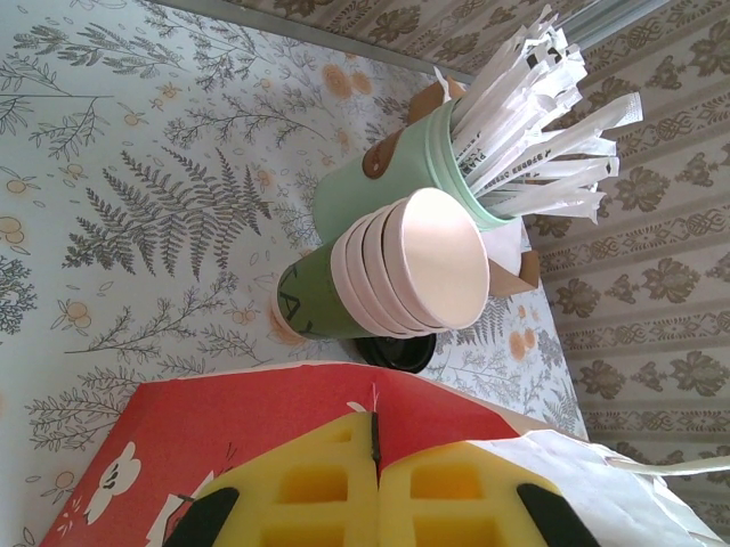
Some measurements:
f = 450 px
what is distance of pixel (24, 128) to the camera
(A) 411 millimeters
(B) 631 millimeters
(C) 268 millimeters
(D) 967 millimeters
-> (C)
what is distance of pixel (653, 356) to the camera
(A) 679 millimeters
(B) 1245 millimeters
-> (A)
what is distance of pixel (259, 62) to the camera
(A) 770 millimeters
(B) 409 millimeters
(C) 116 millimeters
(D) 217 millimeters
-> (B)
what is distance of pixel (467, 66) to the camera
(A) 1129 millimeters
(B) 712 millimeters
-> (B)
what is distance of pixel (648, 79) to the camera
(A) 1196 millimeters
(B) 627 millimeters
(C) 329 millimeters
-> (B)
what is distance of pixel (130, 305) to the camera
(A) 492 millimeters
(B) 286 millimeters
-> (B)
